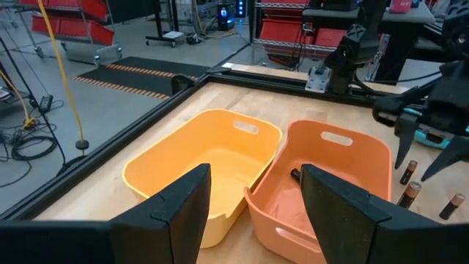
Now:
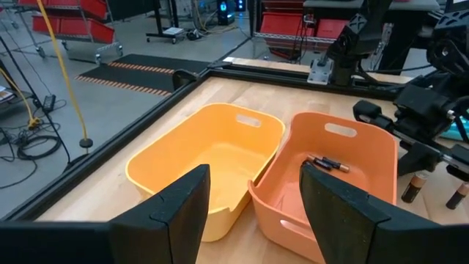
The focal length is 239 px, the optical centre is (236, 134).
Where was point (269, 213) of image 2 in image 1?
[264, 221]
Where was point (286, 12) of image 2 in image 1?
[286, 20]
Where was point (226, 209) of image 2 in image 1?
[222, 215]
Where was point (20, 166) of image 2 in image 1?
[14, 167]
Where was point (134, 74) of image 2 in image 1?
[133, 76]
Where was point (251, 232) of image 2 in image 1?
[246, 239]
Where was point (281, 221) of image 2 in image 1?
[276, 229]
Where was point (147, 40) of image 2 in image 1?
[146, 43]
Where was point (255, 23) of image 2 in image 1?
[254, 30]
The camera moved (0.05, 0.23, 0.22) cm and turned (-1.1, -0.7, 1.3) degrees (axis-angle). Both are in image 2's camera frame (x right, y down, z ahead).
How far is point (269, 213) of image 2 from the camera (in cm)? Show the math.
In image 1: (264, 221)
Lens distortion: small
With the camera's turn undone = (264, 221) rotated by (1.1, 0.7, -1.3) degrees = (269, 215)
Parallax in y = 215 − 213 = 2 px, too small to triangulate
Depth by eye ≈ 23.6 cm
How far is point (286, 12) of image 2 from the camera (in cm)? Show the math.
In image 1: (286, 20)
Lens distortion: small
With the camera's turn undone = (286, 20) rotated by (1.1, 0.7, -1.3) degrees = (287, 13)
Parallax in x = 287 − 286 = 1 px, too small to triangulate
Depth by eye ≈ 243.6 cm
